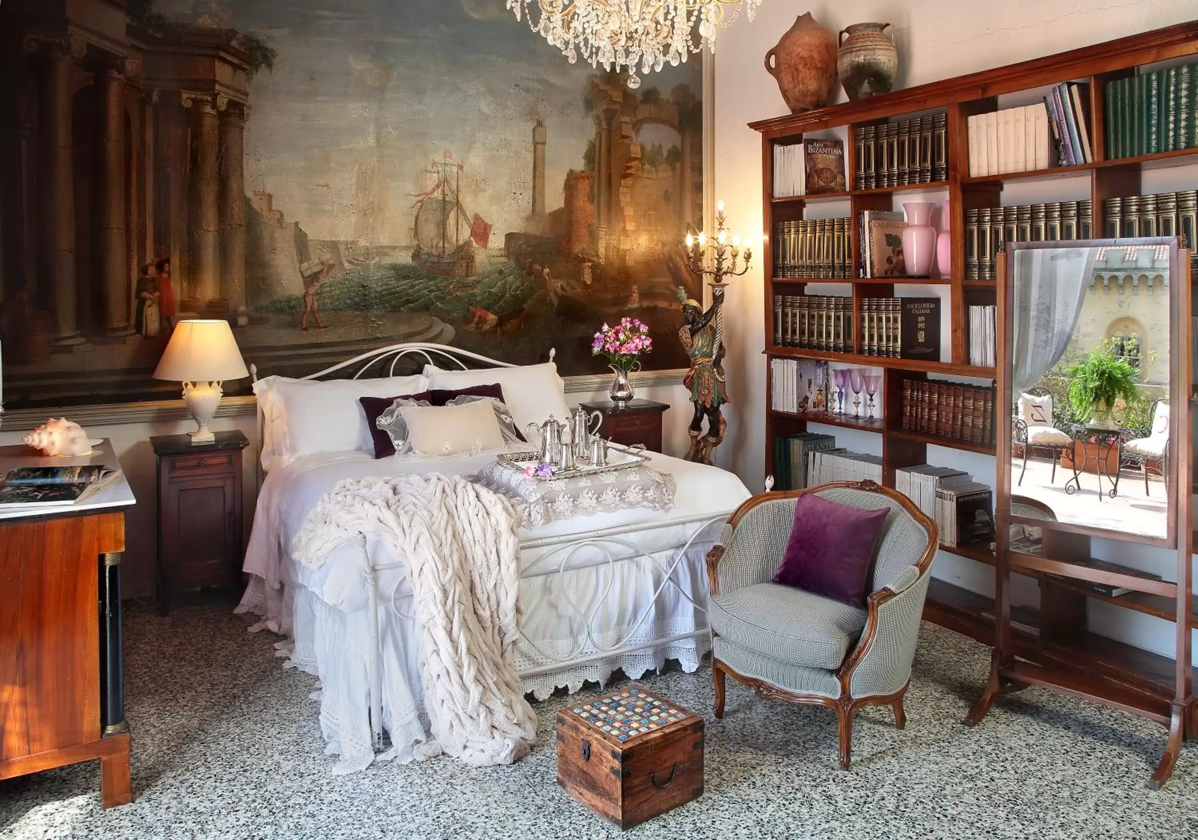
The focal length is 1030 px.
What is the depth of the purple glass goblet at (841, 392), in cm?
620.3
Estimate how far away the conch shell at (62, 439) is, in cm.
446.1
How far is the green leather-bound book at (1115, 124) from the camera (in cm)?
440.6
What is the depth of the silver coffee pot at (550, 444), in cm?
467.6
